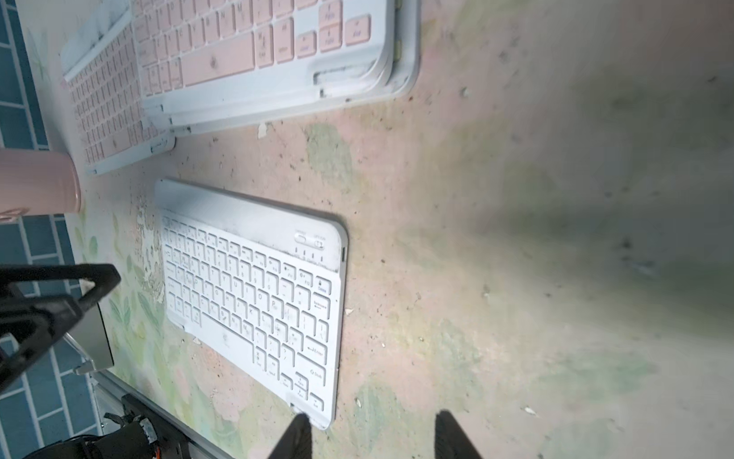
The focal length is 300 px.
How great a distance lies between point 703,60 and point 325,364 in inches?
9.21

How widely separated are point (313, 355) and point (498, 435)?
0.434ft

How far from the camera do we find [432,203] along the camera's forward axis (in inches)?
6.37

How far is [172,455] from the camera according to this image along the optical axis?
15.24 inches

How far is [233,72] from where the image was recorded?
7.70 inches

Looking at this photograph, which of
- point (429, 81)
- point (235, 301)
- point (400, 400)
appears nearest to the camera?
point (429, 81)

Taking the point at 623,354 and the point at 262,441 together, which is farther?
the point at 262,441

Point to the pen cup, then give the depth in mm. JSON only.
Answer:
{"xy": [11, 185], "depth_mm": 404}

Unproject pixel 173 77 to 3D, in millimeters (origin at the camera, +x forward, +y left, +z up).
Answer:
(235, 147, 107)

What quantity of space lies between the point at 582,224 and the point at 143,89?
0.331 metres

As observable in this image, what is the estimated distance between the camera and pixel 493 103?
14.1 centimetres

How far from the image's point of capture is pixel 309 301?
0.220 metres

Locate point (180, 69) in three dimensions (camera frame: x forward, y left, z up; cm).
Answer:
(22.9, 13.8, 10.9)

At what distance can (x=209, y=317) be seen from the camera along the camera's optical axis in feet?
1.000

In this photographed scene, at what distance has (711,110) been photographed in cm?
10.5

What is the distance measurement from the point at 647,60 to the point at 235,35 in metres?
0.203

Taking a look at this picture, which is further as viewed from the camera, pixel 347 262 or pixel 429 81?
pixel 347 262

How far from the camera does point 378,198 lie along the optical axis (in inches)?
7.08

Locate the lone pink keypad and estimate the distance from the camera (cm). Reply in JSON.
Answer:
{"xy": [109, 91], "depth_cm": 35.7}
